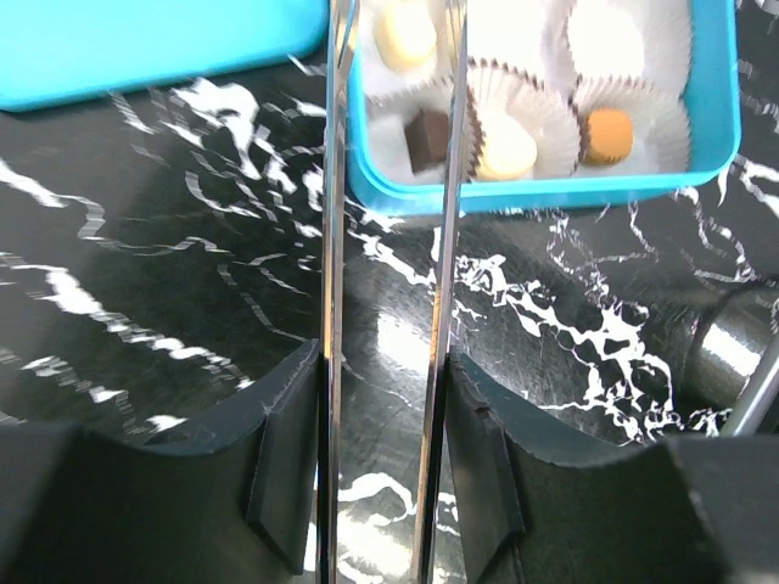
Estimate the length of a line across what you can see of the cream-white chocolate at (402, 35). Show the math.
Actual size ≈ 3.2 cm
Opposite edges: (374, 35), (436, 35)
Size in pixels = 436 - 374 = 62 px
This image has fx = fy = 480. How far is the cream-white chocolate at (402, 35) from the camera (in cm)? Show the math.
Depth = focal length * actual size / size in pixels = 480 * 3.2 / 62 = 24.8 cm
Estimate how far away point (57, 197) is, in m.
0.239
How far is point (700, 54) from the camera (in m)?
0.242
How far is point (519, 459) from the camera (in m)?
0.069
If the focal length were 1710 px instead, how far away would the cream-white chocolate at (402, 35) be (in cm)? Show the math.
Depth = focal length * actual size / size in pixels = 1710 * 3.2 / 62 = 88.3 cm
